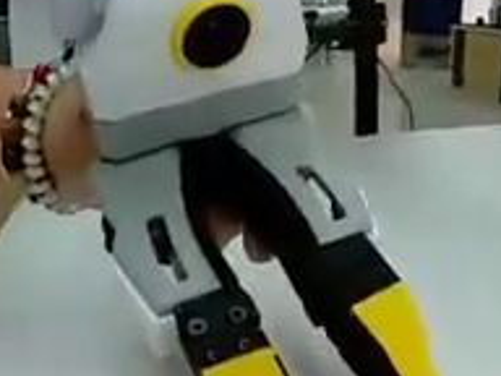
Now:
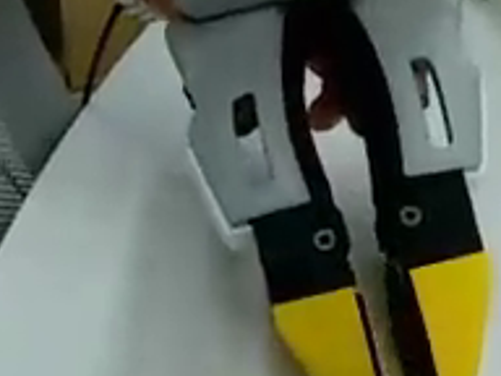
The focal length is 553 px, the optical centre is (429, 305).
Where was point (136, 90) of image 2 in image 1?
out of view
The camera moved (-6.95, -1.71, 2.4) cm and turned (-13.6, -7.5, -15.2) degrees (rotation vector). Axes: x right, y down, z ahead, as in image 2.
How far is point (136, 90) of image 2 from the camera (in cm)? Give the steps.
In image 1: out of view, so can't triangulate
Depth by eye ≈ 28.3 cm
